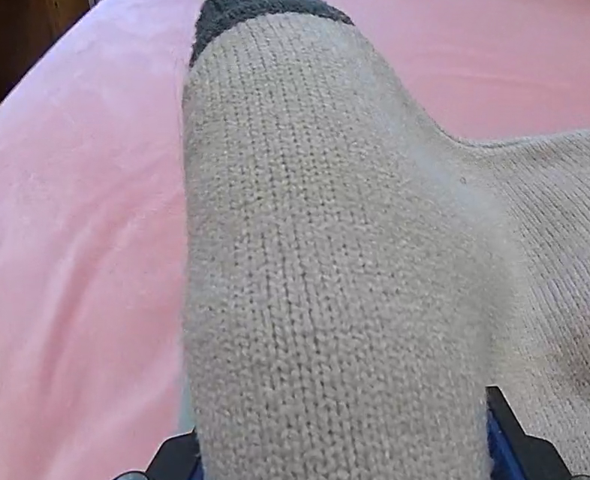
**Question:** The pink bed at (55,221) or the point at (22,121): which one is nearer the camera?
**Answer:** the pink bed at (55,221)

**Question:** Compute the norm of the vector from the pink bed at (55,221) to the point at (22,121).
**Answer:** ~22.6 cm

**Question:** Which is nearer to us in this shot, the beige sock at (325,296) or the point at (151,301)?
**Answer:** the beige sock at (325,296)

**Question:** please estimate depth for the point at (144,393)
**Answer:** ~31.3 cm

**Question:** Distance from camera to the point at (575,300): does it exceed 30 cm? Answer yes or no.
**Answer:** no

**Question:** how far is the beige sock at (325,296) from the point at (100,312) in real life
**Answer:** ~31.6 cm

